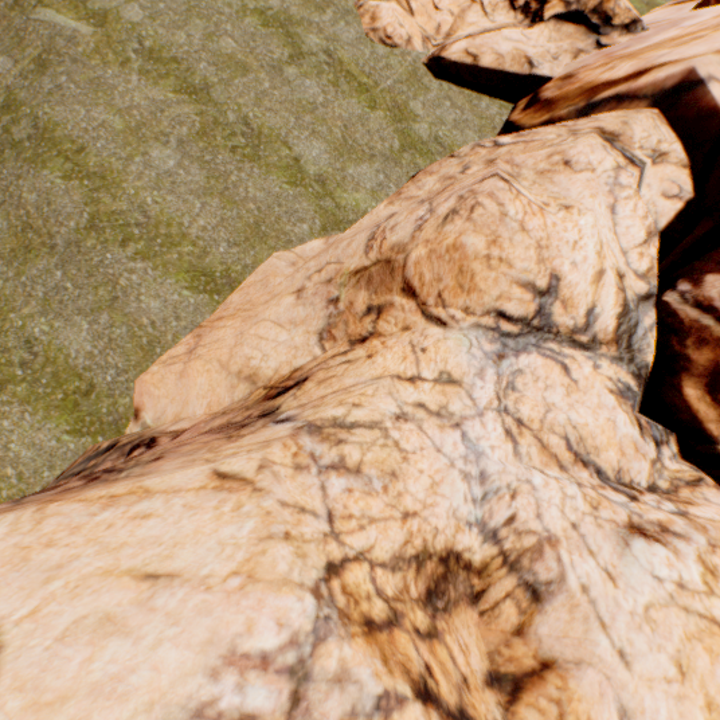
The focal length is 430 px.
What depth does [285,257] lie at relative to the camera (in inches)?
337

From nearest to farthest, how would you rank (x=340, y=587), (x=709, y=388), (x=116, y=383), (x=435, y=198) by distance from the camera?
(x=340, y=587)
(x=709, y=388)
(x=435, y=198)
(x=116, y=383)

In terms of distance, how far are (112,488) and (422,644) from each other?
8.18 feet

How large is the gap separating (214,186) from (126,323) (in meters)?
3.30

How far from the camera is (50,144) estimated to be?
9.06m

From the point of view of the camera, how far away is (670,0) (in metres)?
13.3

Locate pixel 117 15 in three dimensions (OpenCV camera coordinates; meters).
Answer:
(-5.76, -8.25, 10.29)

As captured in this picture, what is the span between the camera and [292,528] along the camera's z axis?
302 centimetres

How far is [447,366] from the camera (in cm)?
545

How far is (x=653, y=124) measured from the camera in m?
7.47

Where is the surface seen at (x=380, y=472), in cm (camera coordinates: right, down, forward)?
(21, 103, 403)

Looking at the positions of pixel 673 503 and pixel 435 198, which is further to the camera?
pixel 435 198

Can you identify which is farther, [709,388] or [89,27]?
[89,27]

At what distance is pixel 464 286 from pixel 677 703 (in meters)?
4.52

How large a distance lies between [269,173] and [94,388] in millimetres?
5417

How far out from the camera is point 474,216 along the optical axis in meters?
5.69

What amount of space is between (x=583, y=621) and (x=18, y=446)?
8469 millimetres

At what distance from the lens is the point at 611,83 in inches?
332

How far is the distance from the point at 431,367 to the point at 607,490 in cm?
238

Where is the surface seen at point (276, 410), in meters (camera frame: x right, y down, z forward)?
(-0.95, 0.57, 5.07)

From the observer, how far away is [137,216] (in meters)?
8.59

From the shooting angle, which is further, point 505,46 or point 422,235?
point 505,46

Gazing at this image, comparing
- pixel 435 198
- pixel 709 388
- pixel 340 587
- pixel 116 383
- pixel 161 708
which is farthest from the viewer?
pixel 116 383
